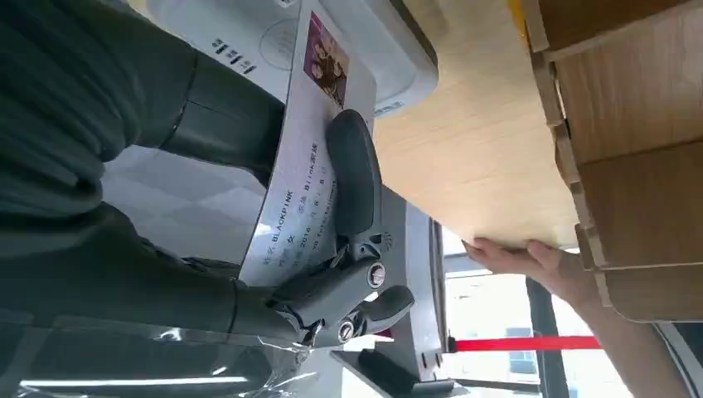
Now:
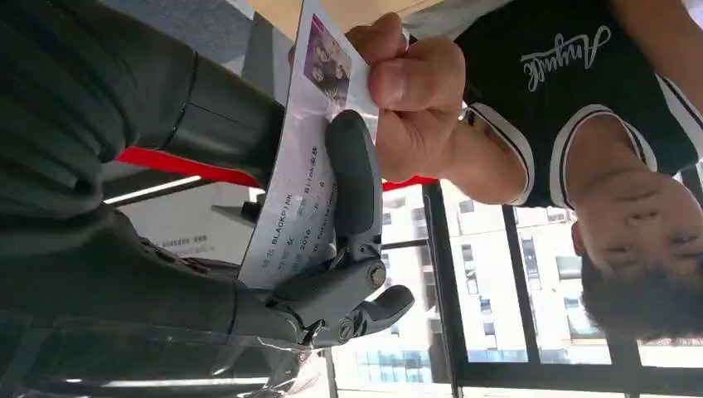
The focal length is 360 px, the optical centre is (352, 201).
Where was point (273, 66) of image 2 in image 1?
[405, 210]
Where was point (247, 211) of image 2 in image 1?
[365, 363]
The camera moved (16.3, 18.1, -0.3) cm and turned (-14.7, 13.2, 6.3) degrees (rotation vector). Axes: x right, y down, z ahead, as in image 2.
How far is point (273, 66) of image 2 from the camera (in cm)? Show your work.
Same point in image 1: (405, 210)
Lens distortion: small
With the camera's turn undone = (405, 210) rotated by (14.7, -13.2, -6.3) degrees = (317, 115)
Parallax in y = 115 - 66 = 49 px
Pixels from centre = 115 - 201 = -86 px
Depth = (focal length * move down - pixels from centre * move ahead) / parallax = (360 * 18.1 - (-86) * (-0.3)) / 49 = (6516 - 25.8) / 49 = 6490.2 / 49 = 132.5 cm
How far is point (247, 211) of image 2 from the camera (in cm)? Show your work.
Same point in image 1: (365, 363)
Lens distortion: small
With the camera's turn undone = (365, 363) rotated by (14.7, -13.2, -6.3) degrees = (295, 265)
Parallax in y = 265 - 211 = 54 px
Pixels from centre = 265 - 201 = 64 px
Depth = (focal length * move down - pixels from centre * move ahead) / parallax = (360 * 18.1 - 64 * (-0.3)) / 54 = (6516 - (-19.2)) / 54 = 6535.2 / 54 = 121.0 cm
